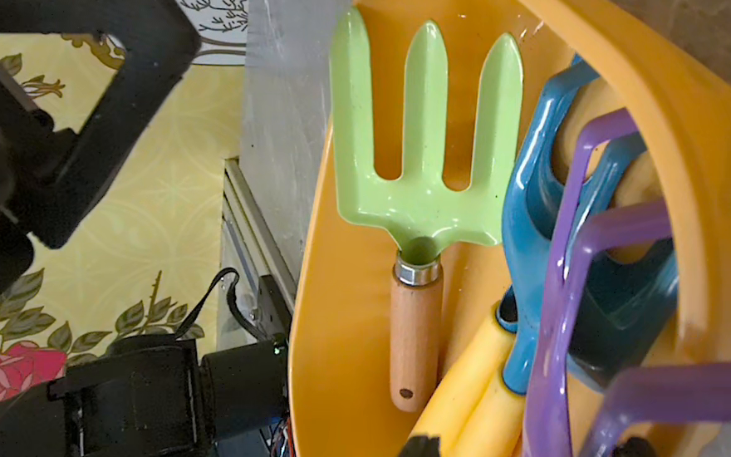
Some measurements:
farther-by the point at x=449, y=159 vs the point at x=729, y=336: 138 millimetres
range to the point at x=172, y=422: 462 millimetres
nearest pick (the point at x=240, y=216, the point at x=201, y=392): the point at x=201, y=392
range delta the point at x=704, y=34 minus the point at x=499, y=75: -58 millimetres
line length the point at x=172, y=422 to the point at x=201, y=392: 25 millimetres
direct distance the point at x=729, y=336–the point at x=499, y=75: 131 millimetres
